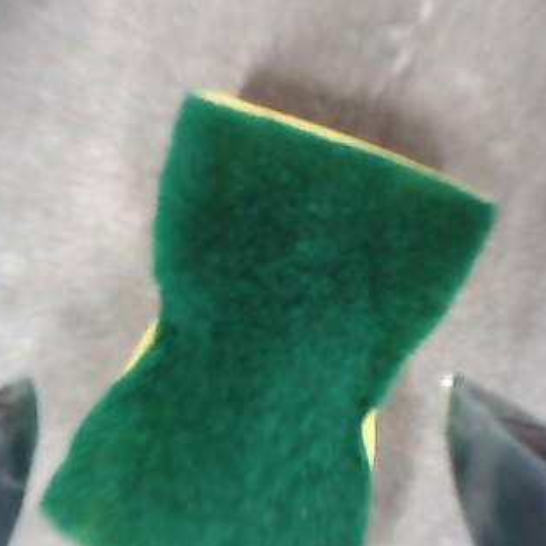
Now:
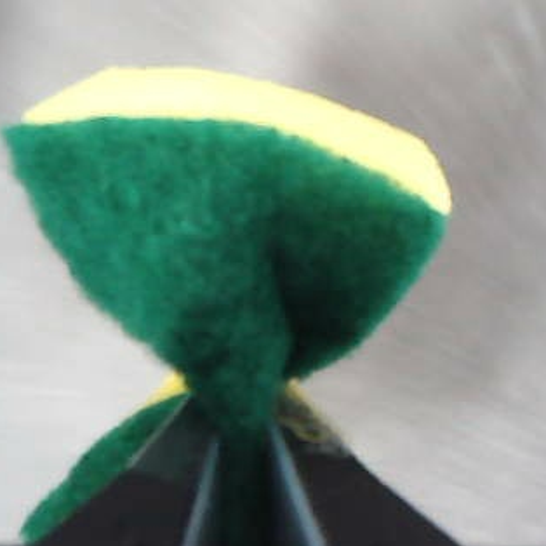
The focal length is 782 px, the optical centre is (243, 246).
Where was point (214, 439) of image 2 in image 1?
on the gripper
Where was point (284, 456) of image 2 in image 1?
on the gripper
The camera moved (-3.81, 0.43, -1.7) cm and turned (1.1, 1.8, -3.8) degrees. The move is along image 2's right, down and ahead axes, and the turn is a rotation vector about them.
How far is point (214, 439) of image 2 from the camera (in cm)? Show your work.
In image 1: it moves with the camera, so can't triangulate
Depth: about 10.6 cm
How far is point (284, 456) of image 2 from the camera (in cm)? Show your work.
In image 1: it moves with the camera, so can't triangulate
Depth: about 10.0 cm
